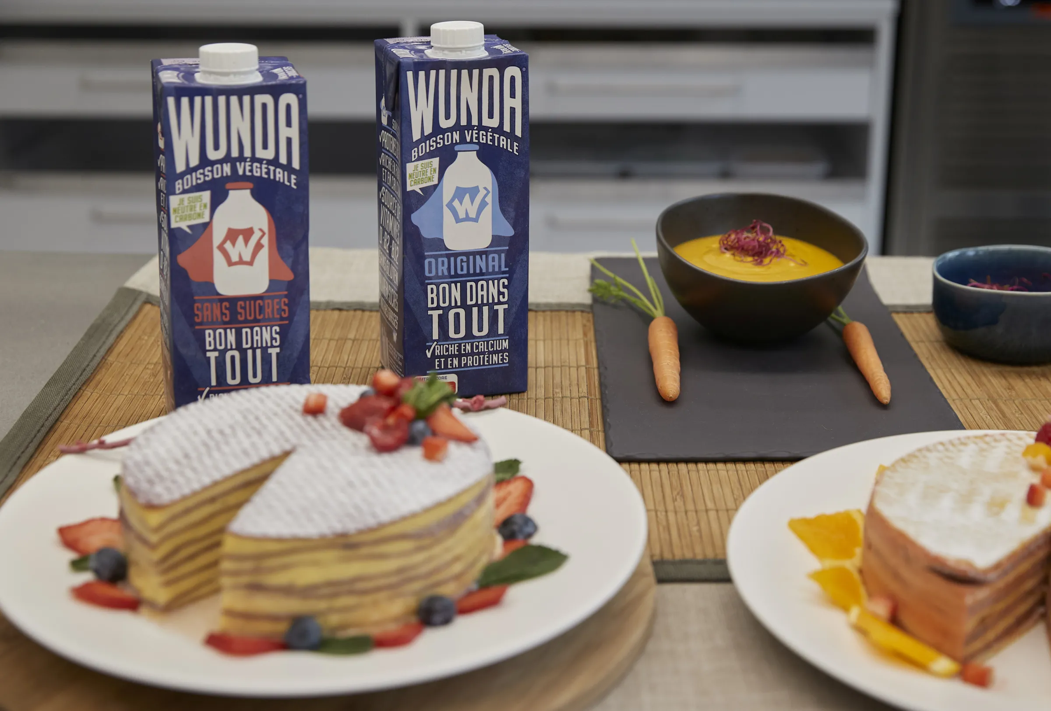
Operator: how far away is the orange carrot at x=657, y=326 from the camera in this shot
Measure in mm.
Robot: I'd estimate 1168 mm.
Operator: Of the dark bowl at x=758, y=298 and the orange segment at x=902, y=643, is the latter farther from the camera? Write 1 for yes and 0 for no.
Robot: 0
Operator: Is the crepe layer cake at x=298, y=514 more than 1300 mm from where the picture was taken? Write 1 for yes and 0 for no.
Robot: 0
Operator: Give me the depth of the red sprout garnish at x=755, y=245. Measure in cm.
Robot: It's roughly 117.4 cm from the lens.
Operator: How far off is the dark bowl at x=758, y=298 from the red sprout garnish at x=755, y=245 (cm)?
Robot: Around 6.5 cm.
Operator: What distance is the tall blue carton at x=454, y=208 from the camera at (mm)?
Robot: 1056 mm from the camera.
